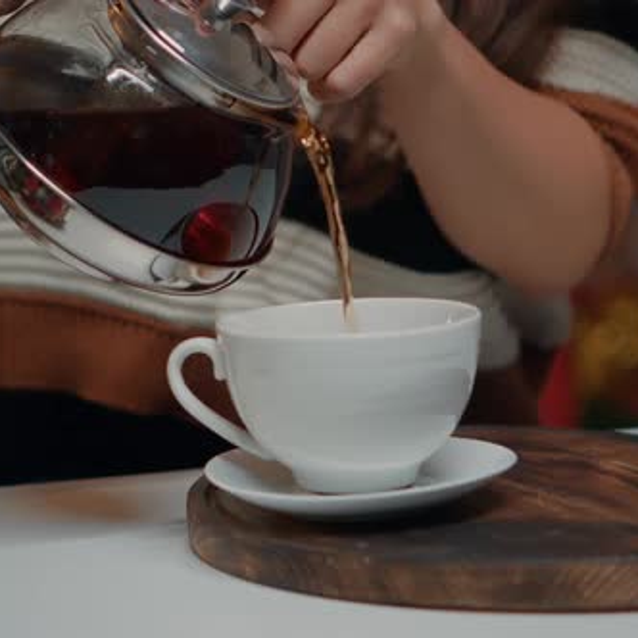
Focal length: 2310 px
From one end to the other, the white saucer near (427, 489) is roughly 13.2 centimetres.
The longest side of the white teacup near (341, 387) is approximately 12.7 centimetres.
Along the camera's viewing axis, the white saucer near (427, 489) is 97.5 centimetres out.
